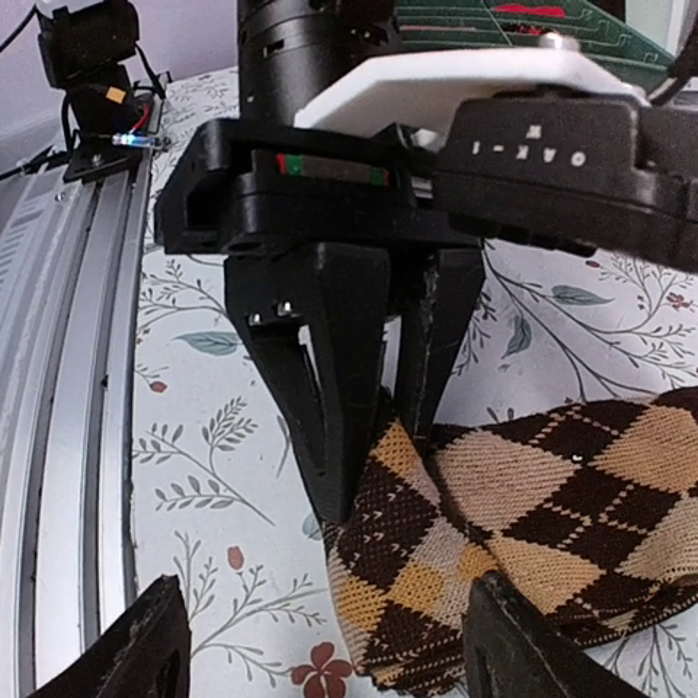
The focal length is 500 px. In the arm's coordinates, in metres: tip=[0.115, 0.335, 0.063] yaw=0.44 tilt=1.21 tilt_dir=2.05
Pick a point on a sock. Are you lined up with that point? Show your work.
Sock: at (617, 509)
Where the gripper would land if lowered vertically: (339, 622)
Offset right in the picture ≈ 0.088 m
Offset up in the picture ≈ 0.026 m
Picture right, in the arm's axes = (cos(yaw), sin(yaw)) = (cos(0.44), sin(0.44)) = (0.905, 0.426)
Picture up, in the arm's axes = (-sin(yaw), cos(yaw)) = (-0.426, 0.905)
Move = offset right × picture right + offset up × picture up = 0.088 × (0.905, 0.426) + 0.026 × (-0.426, 0.905) = (0.069, 0.061) m
New position = tip + move = (0.115, 0.335) + (0.069, 0.061) = (0.184, 0.396) m
Distance to move = √(0.069² + 0.061²) = 0.092 m
Lined up (within 0.02 m)? 0.092 ≥ 0.02, so no
